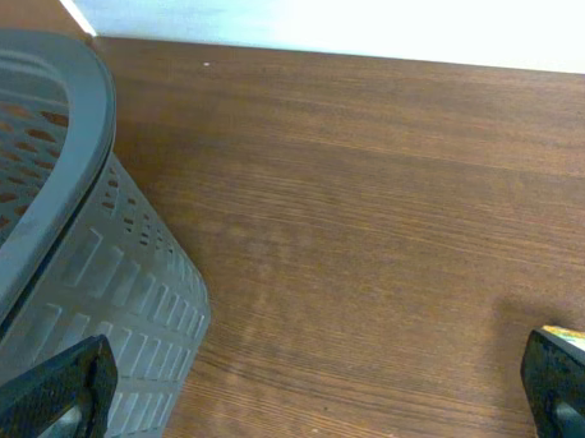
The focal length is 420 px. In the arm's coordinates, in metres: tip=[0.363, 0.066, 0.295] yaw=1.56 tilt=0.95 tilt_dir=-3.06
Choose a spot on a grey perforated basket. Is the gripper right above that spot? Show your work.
Grey perforated basket: at (44, 241)
Going straight down, the gripper lands at: (362, 410)
Error right in the image: about -0.100 m
Error up in the image: about 0.043 m
Image right, in the arm's axes = (cos(yaw), sin(yaw)) = (cos(1.56), sin(1.56)) = (0.011, 1.000)
Image up, in the arm's axes = (-sin(yaw), cos(yaw)) = (-1.000, 0.011)
Move = error right * image right + error up * image up = -0.100 * (0.011, 1.000) + 0.043 * (-1.000, 0.011) = (-0.044, -0.100) m
New position = tip + move = (0.363, 0.066) + (-0.044, -0.100) = (0.319, -0.034) m
Distance to move = sqrt((-0.044)^2 + (-0.100)^2) = 0.109 m
Lined up (within 0.02 m)? 0.109 >= 0.02, so no
